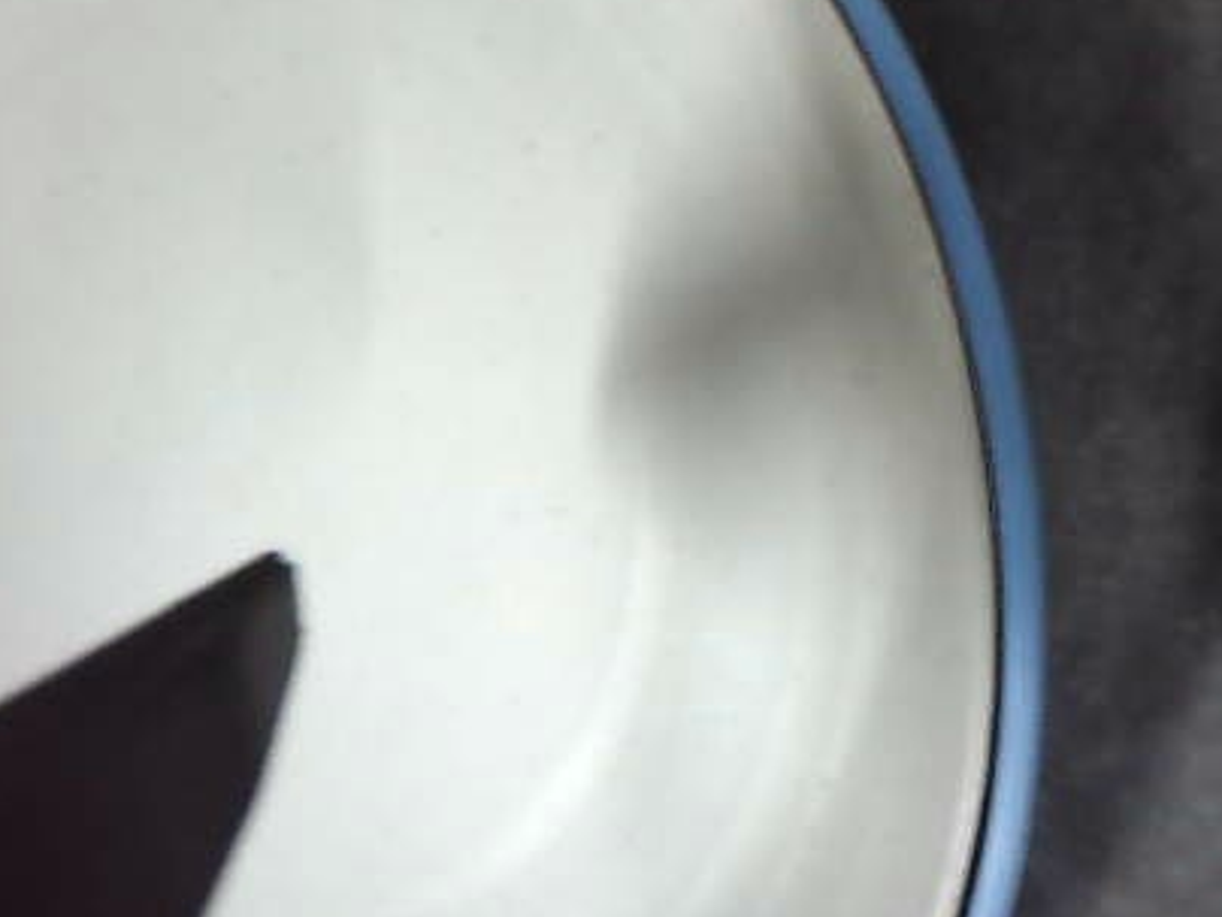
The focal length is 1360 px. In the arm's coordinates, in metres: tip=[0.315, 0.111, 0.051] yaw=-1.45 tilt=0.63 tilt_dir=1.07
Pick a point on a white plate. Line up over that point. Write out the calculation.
White plate: at (337, 146)
Where the gripper would land: (840, 562)
Error right in the picture ≈ -0.065 m
Error up in the picture ≈ 0.043 m
Picture right, in the arm's axes = (cos(yaw), sin(yaw)) = (cos(-1.45), sin(-1.45)) = (0.121, -0.993)
Picture up, in the arm's axes = (-sin(yaw), cos(yaw)) = (0.993, 0.121)
Move = error right * picture right + error up * picture up = -0.065 * (0.121, -0.993) + 0.043 * (0.993, 0.121) = (0.035, 0.070) m
New position = tip + move = (0.315, 0.111) + (0.035, 0.070) = (0.350, 0.181) m
Length of the move = sqrt(0.035^2 + 0.070^2) = 0.078 m
Lined up before moving (within 0.02 m)? 0.078 >= 0.02, so no
